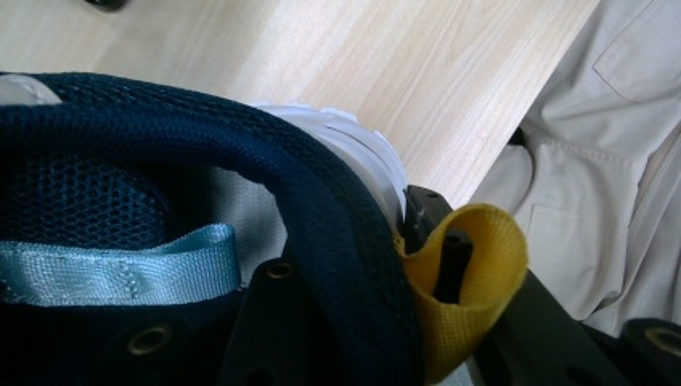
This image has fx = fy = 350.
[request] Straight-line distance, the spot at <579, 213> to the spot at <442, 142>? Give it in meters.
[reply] About 0.205 meters, straight-line.
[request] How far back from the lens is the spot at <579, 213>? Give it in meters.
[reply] Approximately 0.354 meters.
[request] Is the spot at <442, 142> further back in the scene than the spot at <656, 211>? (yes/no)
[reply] No.
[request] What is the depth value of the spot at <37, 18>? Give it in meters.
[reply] About 0.211 meters.
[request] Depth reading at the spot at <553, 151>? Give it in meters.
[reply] Roughly 0.383 meters.
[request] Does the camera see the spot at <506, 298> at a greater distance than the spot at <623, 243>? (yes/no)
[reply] No.
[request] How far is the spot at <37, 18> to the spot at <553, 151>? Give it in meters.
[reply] The distance is about 0.457 meters.
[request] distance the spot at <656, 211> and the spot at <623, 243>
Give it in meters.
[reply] About 0.039 meters.
